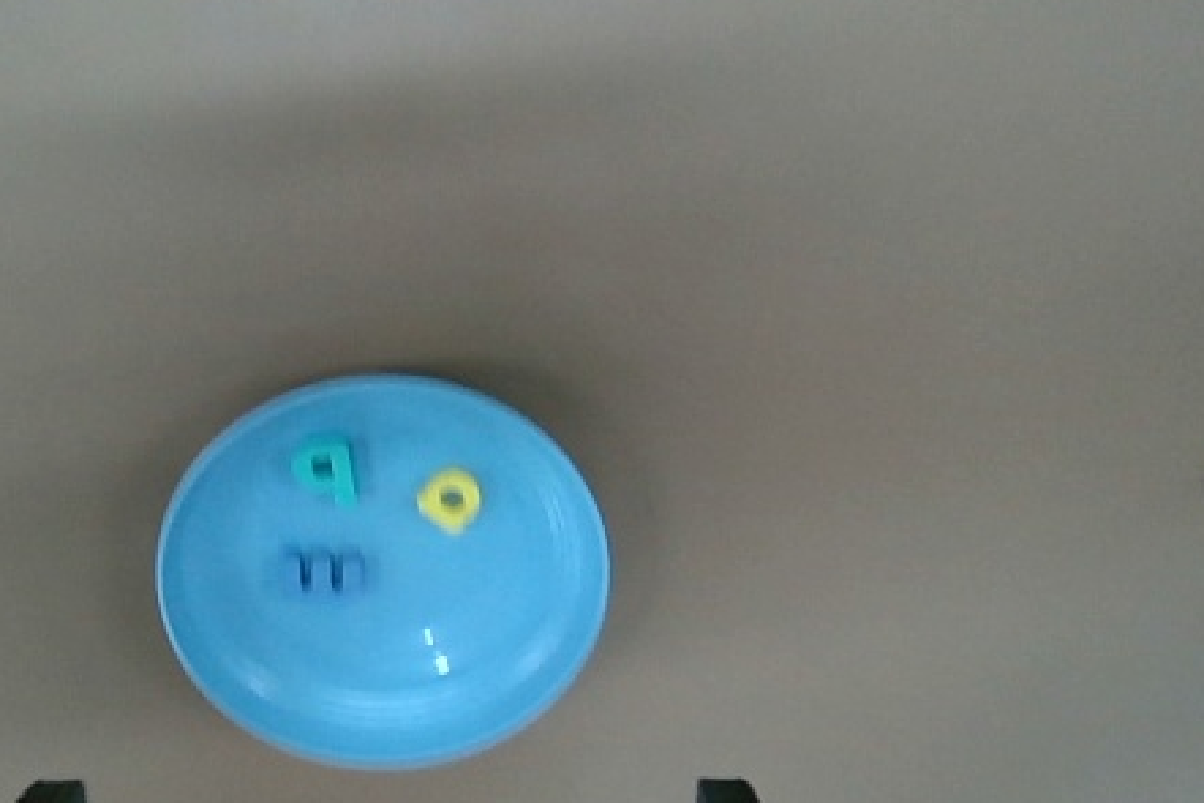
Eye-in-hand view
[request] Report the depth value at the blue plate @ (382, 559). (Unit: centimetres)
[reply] 48.2
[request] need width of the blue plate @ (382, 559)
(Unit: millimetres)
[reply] 196
